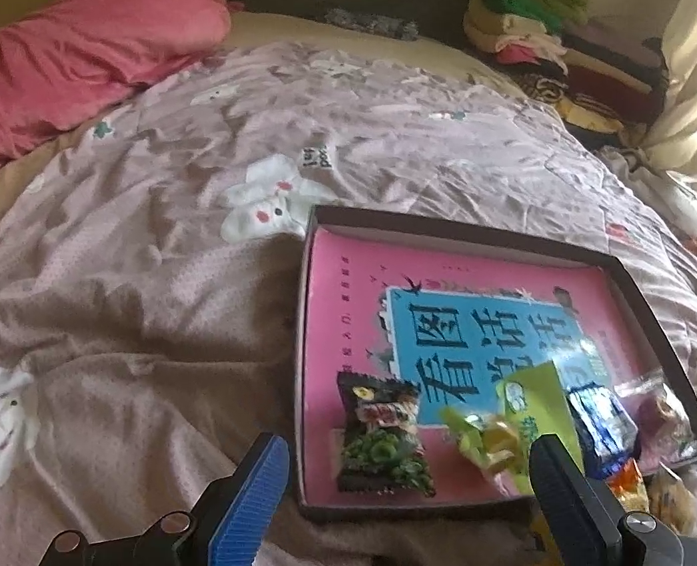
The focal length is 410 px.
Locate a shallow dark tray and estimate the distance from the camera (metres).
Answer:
[477, 260], 0.344 metres

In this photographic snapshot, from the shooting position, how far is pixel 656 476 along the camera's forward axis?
0.175 meters

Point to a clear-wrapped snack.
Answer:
(661, 415)

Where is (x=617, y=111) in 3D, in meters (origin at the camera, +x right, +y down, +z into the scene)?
(1.169, -0.831, 1.462)

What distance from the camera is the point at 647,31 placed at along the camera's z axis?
4.680 feet

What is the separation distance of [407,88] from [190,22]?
437mm

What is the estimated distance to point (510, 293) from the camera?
0.320 meters

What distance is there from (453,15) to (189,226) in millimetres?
1898

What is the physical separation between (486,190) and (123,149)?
439 mm

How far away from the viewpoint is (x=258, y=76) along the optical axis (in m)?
0.655

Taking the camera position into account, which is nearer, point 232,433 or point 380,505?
point 380,505

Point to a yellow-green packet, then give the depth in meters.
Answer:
(502, 428), 0.194 meters

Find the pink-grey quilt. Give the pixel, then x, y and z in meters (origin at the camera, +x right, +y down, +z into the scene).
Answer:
(154,289), at (-0.119, 0.001, 0.232)

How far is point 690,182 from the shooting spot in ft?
3.718

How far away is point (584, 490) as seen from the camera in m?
0.071

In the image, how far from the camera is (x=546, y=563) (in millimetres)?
141

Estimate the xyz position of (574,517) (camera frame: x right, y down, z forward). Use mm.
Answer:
(46, 49, 66)

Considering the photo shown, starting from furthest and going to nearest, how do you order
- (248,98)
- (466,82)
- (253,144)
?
(466,82) → (248,98) → (253,144)

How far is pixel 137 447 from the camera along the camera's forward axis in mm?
183

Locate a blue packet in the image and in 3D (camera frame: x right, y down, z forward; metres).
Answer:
(601,424), at (0.157, 0.087, 0.211)

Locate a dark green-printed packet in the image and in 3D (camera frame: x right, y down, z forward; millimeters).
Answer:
[384, 442], at (16, 77, 187)

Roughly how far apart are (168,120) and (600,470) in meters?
0.589

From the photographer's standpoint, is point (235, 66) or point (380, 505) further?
point (235, 66)
